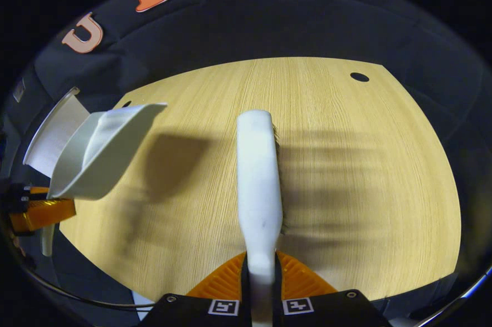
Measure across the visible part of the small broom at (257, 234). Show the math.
Physical size ~ 2.4 cm
Endpoints: (242, 235), (280, 233)
Size in pixels = sqrt((280 - 242)**2 + (235 - 233)**2) = 38 px
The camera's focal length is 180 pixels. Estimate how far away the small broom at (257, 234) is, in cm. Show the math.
Distance from the camera = focal length * physical size / size in pixels = 180 * 2.4 / 38 = 11.4 cm
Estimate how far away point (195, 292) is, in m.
0.078
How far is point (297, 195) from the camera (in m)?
0.212
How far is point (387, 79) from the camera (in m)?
0.283
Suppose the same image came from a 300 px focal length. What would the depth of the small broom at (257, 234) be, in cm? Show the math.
Distance from the camera = focal length * physical size / size in pixels = 300 * 2.4 / 38 = 18.9 cm
